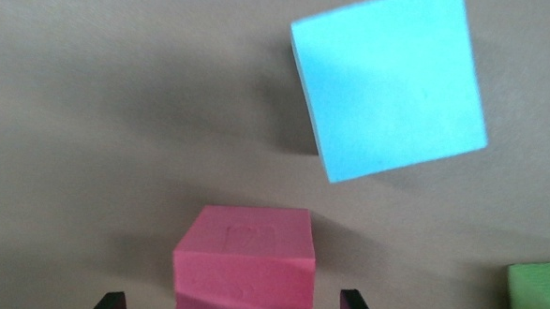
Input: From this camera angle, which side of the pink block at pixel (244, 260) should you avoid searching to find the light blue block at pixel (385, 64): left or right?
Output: Left.
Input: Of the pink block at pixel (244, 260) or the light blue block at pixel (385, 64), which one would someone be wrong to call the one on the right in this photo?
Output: The pink block.
